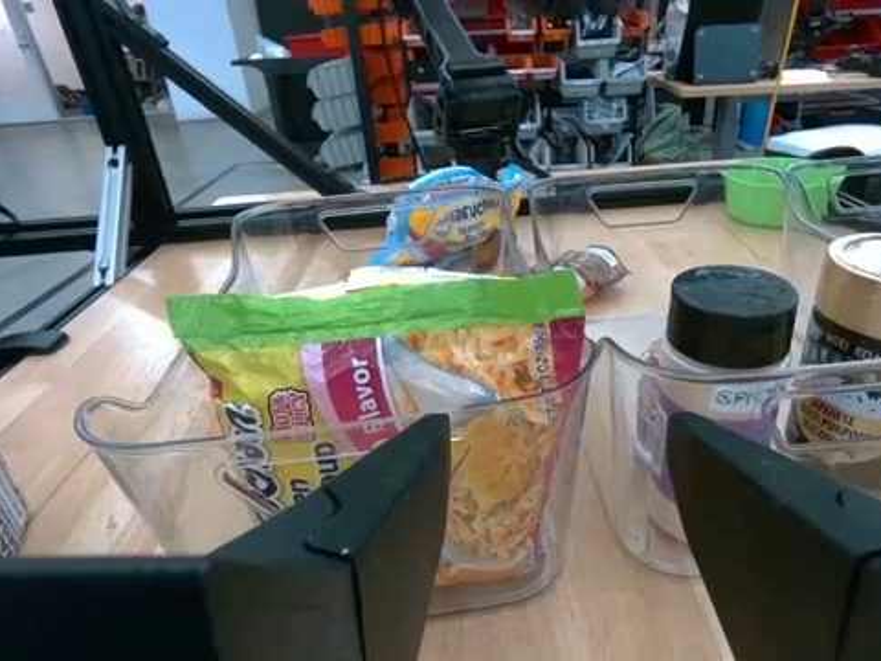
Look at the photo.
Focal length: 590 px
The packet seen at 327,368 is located 79 millimetres from the end effector's fingertips.
